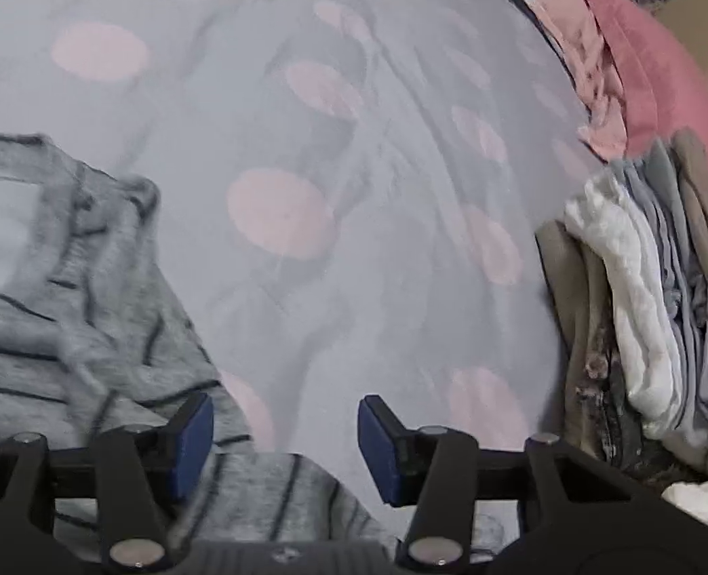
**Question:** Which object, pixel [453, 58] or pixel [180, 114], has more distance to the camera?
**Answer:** Pixel [453, 58]

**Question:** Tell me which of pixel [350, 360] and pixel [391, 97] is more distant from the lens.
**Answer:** Pixel [391, 97]

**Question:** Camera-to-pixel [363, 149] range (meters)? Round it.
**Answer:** 0.39 m

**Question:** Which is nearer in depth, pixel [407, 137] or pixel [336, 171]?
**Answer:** Pixel [336, 171]

